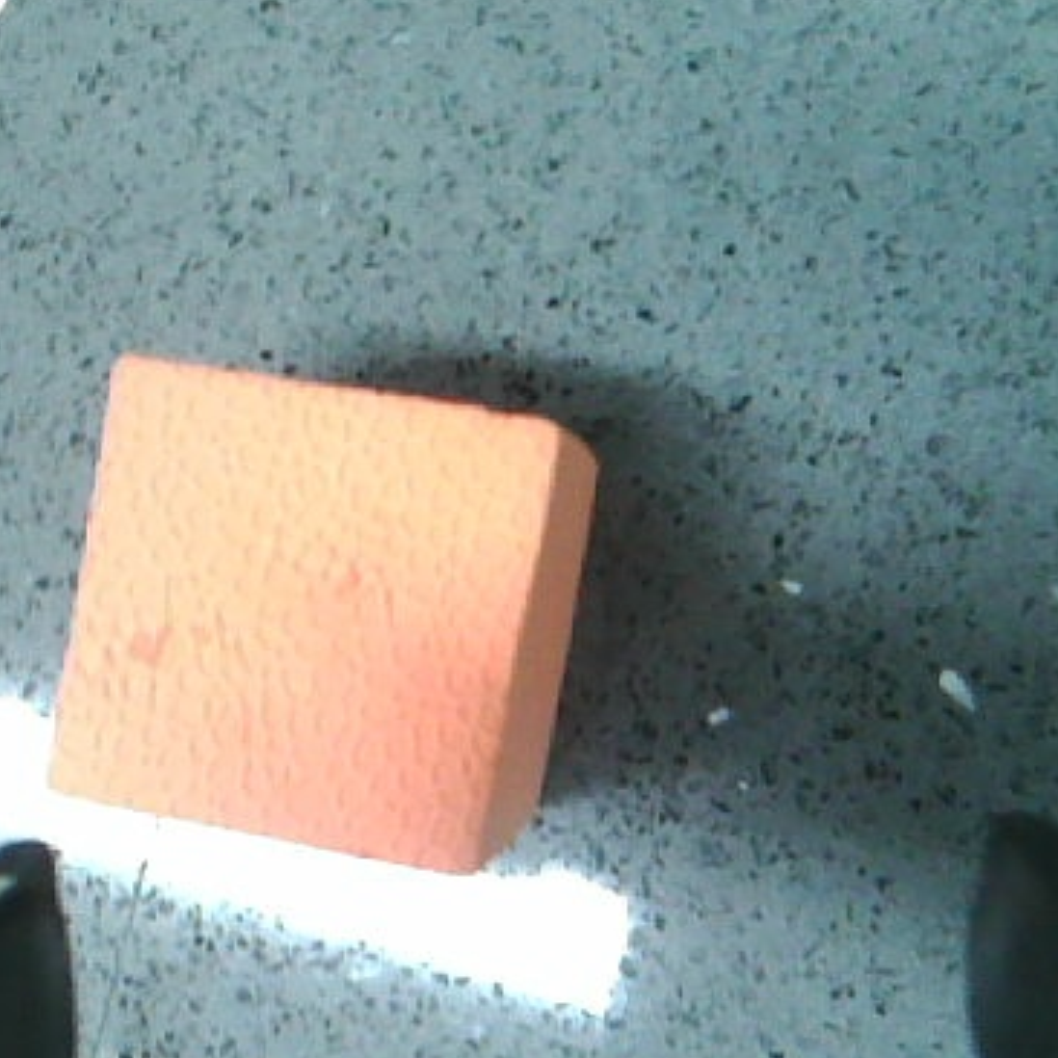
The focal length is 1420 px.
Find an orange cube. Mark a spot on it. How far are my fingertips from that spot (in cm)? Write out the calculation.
Where the fingertips would meet: pixel (553, 938), depth ≈ 11.7 cm
Orange cube: pixel (330, 579), depth ≈ 18.2 cm
Forward = object depth − fingertip depth = 18.2 − 11.7 = 6.5 cm
Right of the fingertips ≈ -2.7 cm
Down from the fingertips ≈ -2.8 cm
Straight-line distance = √(forward² + right² + down²) = √(6.5² + (-2.7)² + (-2.8)²) = 7.6 cm
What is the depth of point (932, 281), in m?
0.23
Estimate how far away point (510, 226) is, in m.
0.24
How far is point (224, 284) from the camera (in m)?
0.25
